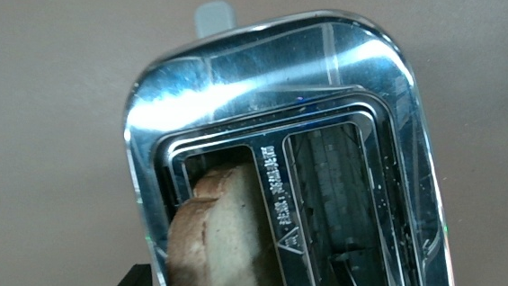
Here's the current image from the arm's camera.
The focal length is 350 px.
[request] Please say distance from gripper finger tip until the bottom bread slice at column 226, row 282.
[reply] 12 millimetres
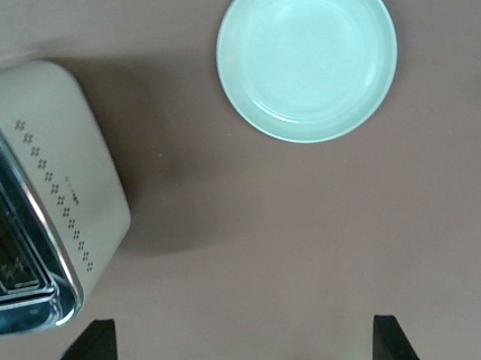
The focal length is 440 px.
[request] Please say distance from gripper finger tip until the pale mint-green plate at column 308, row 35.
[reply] 387 millimetres
